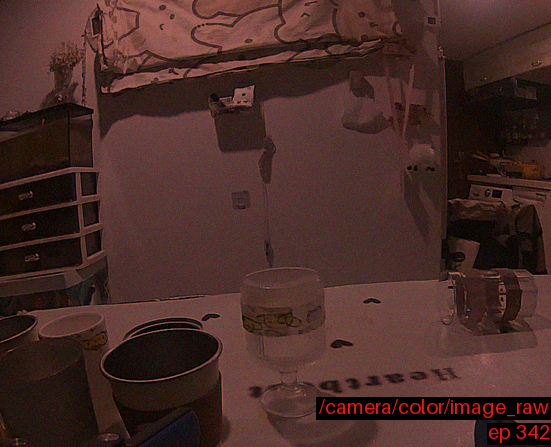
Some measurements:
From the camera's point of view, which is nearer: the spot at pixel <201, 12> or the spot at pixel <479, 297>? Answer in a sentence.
Checking the spot at pixel <201, 12> against the spot at pixel <479, 297>, the one with less depth is the spot at pixel <479, 297>.

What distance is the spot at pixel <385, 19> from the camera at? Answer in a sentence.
The z-distance from the camera to the spot at pixel <385, 19> is 1.21 m.

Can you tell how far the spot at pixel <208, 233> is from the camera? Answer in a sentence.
The photo places the spot at pixel <208, 233> at a depth of 1.36 m.

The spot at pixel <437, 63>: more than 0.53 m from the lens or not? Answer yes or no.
yes

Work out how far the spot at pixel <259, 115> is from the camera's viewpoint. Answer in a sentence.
The spot at pixel <259, 115> lies at roughly 1.31 m from the camera.

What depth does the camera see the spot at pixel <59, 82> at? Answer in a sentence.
Measured from the camera, the spot at pixel <59, 82> is 1.18 m away.

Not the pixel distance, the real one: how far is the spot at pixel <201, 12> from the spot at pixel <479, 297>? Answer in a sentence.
In the real scene, the spot at pixel <201, 12> and the spot at pixel <479, 297> are separated by 1.21 m, point to point.

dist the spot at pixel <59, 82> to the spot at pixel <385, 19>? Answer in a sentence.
The spot at pixel <59, 82> and the spot at pixel <385, 19> are 1.04 m apart.

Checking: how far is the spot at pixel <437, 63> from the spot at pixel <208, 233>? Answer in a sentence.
Measured point to point, the spot at pixel <437, 63> and the spot at pixel <208, 233> are 0.95 m apart.

